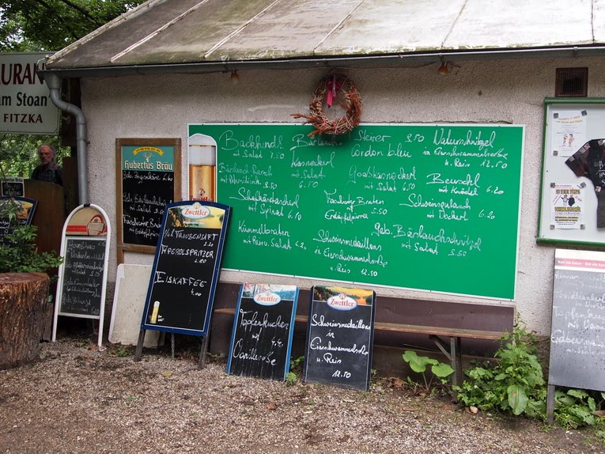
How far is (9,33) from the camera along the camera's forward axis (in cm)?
1017

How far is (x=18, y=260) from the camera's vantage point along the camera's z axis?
6116 mm

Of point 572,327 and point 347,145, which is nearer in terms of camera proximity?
point 572,327

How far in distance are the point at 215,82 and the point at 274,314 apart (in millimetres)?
2279

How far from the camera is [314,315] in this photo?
5.16 metres

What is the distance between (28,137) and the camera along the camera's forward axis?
481 inches

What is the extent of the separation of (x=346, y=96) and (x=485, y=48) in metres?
1.20

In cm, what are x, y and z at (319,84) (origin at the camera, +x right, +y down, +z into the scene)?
(15, -126, 526)

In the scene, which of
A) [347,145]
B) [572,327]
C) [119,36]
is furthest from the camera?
[119,36]

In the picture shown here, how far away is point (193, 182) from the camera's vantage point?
19.5 ft

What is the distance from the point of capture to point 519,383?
14.2ft

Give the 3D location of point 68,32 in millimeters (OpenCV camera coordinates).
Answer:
(-4087, -3406, 10543)

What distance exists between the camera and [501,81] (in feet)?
15.4

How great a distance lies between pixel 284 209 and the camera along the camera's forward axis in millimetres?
5554

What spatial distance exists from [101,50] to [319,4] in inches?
89.9

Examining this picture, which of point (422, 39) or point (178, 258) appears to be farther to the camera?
point (178, 258)

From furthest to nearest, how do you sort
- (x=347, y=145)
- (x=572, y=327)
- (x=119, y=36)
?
(x=119, y=36) > (x=347, y=145) > (x=572, y=327)

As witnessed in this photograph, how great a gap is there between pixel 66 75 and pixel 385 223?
3583 millimetres

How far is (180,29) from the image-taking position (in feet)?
20.6

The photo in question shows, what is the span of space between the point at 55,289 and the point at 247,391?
9.16ft

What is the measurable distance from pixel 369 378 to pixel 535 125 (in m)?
2.42

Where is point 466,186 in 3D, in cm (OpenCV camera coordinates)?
(134, -33, 482)
